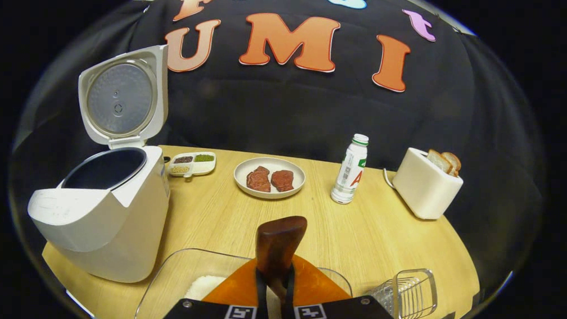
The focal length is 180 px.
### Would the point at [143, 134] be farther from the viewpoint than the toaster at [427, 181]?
No

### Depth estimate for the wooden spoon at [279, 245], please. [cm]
8.9cm

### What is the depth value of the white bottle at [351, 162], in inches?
15.9in

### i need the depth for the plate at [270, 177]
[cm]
53.0cm

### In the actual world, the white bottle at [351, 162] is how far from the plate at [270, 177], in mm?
244mm

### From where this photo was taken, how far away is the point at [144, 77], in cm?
23.5cm

